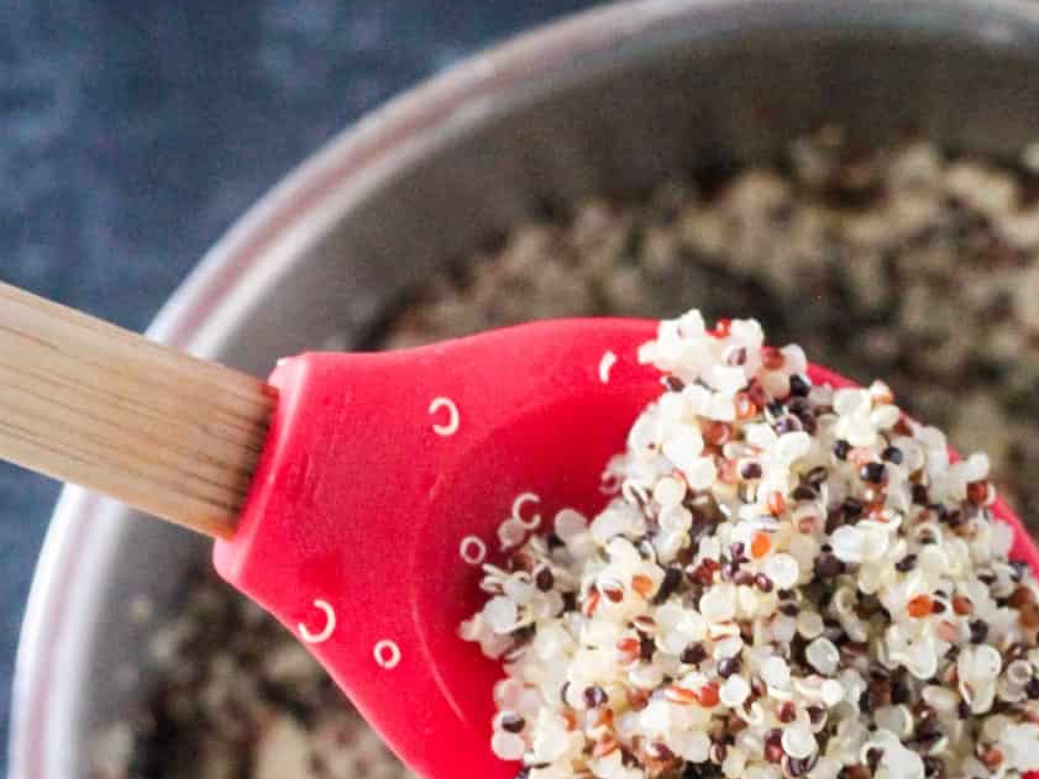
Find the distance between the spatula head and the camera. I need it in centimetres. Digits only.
31.2

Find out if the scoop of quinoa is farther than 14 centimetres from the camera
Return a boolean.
true

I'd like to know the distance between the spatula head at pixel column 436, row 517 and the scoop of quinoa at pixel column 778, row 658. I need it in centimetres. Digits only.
4.4

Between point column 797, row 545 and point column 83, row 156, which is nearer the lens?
point column 797, row 545

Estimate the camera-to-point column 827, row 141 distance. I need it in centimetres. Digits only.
39.0

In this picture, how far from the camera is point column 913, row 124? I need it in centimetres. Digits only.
38.7

